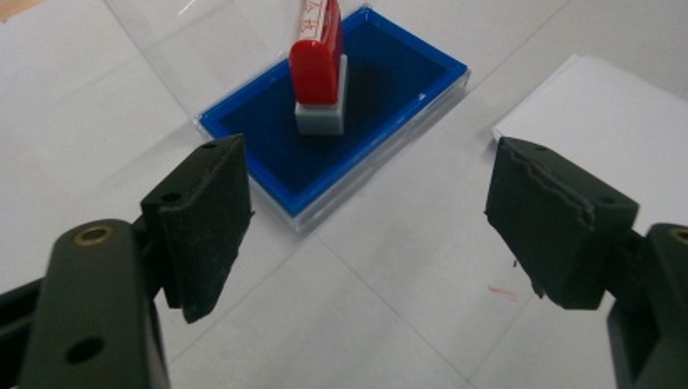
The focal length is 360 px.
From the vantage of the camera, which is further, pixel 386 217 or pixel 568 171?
pixel 386 217

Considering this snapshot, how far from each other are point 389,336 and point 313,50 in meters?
0.126

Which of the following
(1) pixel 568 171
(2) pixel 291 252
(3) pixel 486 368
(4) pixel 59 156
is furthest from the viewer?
(4) pixel 59 156

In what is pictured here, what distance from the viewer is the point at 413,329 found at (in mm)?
157

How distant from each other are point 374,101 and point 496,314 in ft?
0.405

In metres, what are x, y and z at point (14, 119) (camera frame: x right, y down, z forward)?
(-0.206, -0.047, 0.225)

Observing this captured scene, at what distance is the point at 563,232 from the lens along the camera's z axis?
0.263 ft

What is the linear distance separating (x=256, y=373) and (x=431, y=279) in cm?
8.6

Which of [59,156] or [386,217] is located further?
[59,156]

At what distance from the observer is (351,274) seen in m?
0.170

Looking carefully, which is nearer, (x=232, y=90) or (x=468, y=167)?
(x=468, y=167)

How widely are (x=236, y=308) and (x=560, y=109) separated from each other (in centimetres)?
20.6

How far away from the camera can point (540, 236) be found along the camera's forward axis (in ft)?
0.288

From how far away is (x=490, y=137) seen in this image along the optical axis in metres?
0.203

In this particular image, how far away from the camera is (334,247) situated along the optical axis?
17.6cm

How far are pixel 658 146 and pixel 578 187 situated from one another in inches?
6.52

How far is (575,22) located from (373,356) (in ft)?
0.831

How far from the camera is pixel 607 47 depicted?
23.2 centimetres

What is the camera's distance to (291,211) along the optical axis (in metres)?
0.169

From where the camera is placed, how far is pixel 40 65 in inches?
9.78

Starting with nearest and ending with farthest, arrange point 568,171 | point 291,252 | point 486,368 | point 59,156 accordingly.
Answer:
point 568,171 → point 486,368 → point 291,252 → point 59,156

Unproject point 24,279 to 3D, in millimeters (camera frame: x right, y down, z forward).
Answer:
(-154, 41, 174)

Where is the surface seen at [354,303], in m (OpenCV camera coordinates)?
(0.005, 0.049, 0.164)
